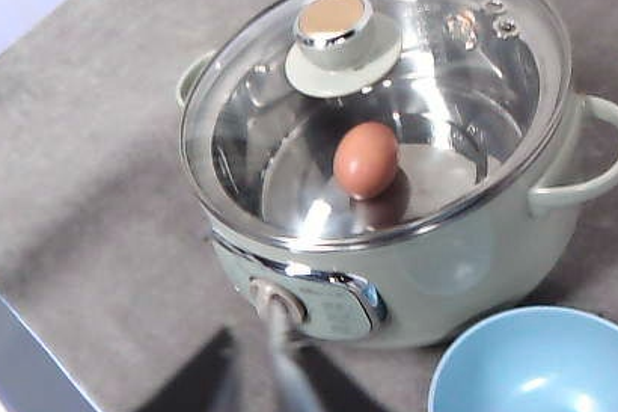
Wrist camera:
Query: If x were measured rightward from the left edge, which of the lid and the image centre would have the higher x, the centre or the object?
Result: the object
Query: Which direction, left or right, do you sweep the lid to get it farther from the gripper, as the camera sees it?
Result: right
